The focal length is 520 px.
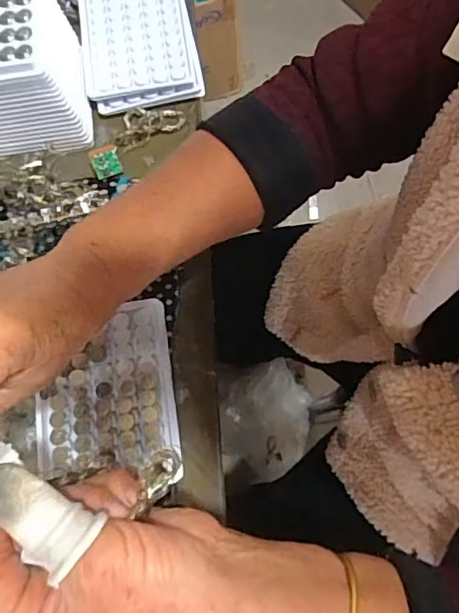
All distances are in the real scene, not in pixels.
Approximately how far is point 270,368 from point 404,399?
0.64 metres

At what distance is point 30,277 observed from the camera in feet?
0.94

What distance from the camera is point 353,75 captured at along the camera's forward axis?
30.9 cm

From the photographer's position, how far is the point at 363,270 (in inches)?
19.71

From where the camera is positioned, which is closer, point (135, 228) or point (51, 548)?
point (51, 548)

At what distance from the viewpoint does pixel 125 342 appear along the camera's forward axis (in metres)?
0.41

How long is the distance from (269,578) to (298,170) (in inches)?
9.46

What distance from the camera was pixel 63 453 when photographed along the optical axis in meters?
0.39

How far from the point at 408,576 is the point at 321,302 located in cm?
29.6

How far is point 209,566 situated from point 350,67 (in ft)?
0.94

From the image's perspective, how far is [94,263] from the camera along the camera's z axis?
30.1 cm

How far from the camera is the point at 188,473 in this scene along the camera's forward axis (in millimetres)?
399

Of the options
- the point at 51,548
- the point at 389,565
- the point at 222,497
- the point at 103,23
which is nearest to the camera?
the point at 51,548

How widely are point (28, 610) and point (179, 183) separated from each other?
227mm

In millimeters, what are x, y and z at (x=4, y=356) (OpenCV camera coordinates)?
(-100, 20, 253)

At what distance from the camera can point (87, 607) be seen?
240 millimetres

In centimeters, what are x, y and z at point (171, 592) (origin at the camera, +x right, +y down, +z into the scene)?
(-2.3, 11.8, 24.4)

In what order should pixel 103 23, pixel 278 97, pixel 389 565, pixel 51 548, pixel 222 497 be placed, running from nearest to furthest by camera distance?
pixel 51 548 → pixel 389 565 → pixel 278 97 → pixel 222 497 → pixel 103 23

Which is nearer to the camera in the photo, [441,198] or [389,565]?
[441,198]

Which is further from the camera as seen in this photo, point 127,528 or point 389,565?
point 389,565

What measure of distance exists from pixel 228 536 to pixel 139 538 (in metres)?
0.05

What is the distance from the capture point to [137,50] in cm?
45.3

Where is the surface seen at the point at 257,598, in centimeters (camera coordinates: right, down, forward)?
(1.4, 12.8, 25.4)
